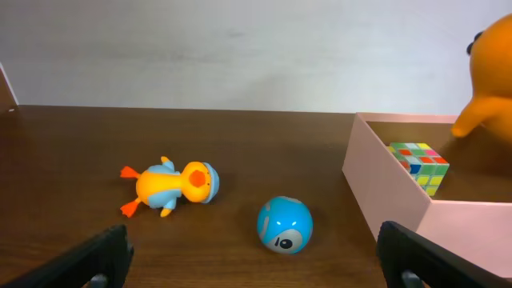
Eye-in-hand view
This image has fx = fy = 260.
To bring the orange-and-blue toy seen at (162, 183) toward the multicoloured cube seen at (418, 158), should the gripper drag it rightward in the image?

Yes

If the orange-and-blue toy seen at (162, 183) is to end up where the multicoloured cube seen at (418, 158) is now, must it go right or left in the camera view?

Right

